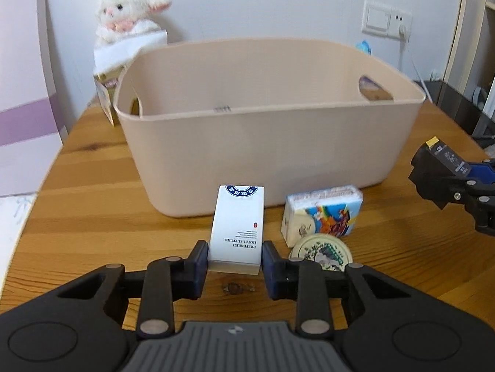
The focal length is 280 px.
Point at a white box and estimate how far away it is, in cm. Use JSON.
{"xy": [238, 222], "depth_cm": 15.5}
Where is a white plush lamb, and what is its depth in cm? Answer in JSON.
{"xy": [125, 6], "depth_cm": 41.0}
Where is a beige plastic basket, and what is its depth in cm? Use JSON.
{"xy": [276, 114], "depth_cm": 18.0}
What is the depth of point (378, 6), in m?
0.544
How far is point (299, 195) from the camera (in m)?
0.220
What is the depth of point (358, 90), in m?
0.339
